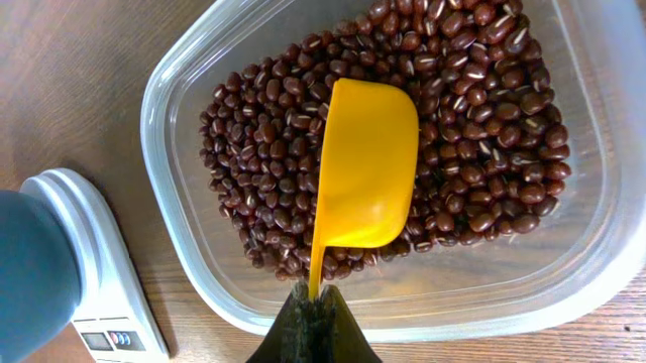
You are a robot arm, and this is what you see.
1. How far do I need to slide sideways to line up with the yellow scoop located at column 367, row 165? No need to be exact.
right: 14 mm
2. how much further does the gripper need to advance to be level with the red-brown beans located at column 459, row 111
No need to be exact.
39 mm
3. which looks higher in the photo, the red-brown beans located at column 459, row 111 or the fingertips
the red-brown beans located at column 459, row 111
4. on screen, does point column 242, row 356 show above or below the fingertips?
below
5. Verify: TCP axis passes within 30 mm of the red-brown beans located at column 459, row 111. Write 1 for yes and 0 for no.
0
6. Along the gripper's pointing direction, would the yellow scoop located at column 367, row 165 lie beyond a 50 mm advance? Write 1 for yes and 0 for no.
0
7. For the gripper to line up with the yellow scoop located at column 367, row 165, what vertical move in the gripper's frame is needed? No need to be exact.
up: 34 mm
